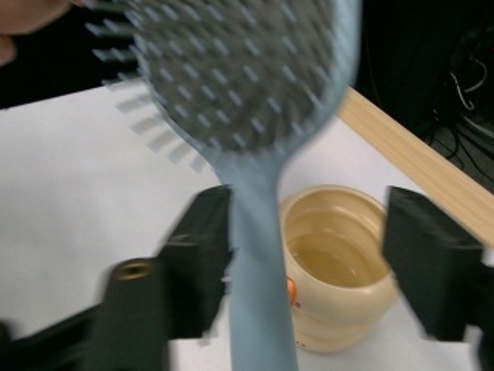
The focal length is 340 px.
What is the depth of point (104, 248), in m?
0.313
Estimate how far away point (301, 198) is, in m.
0.246
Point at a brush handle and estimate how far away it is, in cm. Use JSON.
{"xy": [260, 309], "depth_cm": 12.9}
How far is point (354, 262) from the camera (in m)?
0.267
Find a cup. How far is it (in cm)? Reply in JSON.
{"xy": [351, 217], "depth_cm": 26.2}
